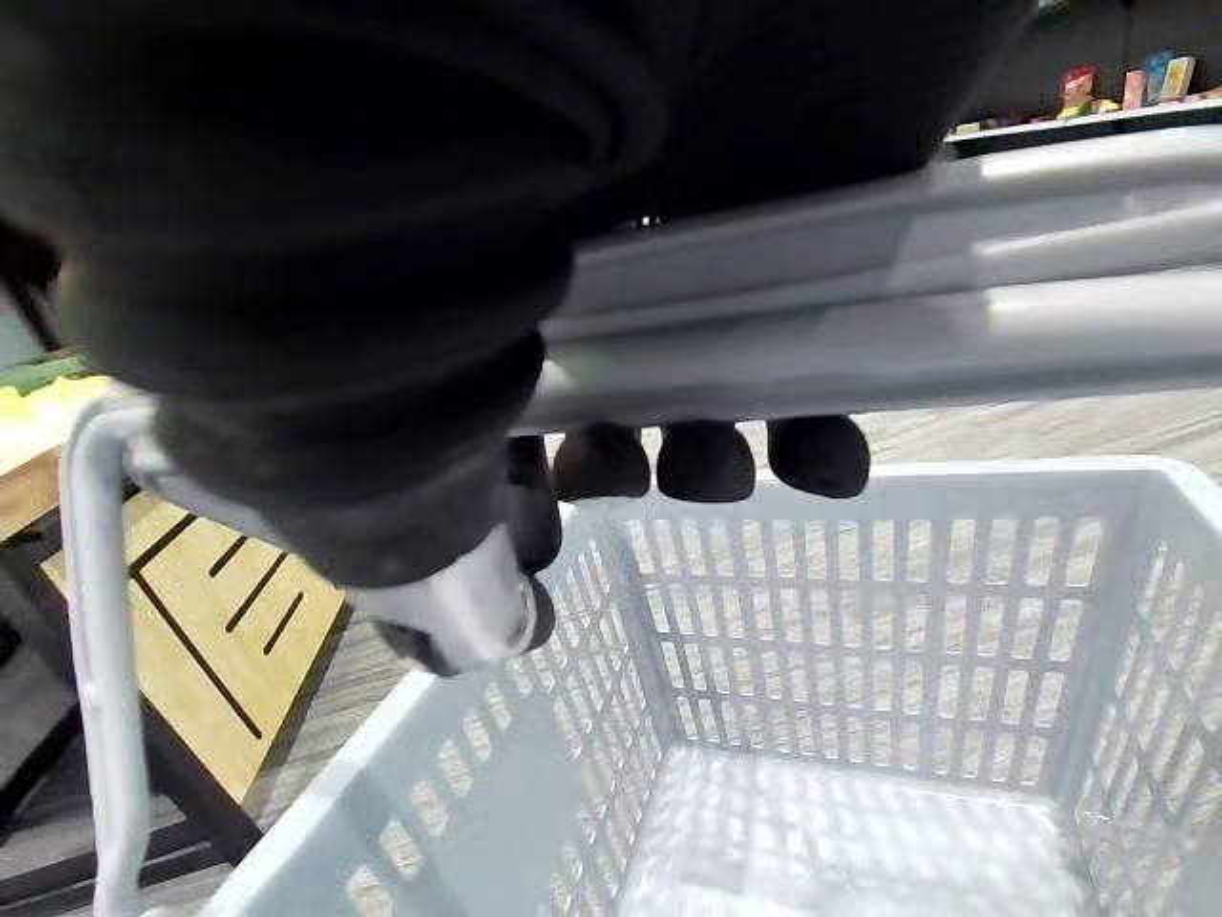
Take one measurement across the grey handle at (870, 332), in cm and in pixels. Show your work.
True size ~ 2.9 cm
Endpoints: (859, 190), (877, 409)
Apparent size = sqrt((877 - 859)**2 + (409 - 190)**2) = 220 px
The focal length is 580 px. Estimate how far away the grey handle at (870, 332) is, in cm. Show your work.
Depth = focal length * true size / apparent size = 580 * 2.9 / 220 = 7.6 cm
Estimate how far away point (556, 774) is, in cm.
25.8
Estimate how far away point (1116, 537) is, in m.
0.229
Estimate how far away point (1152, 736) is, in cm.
22.1
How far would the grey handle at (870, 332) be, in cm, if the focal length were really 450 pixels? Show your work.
Depth = focal length * true size / apparent size = 450 * 2.9 / 220 = 5.9 cm
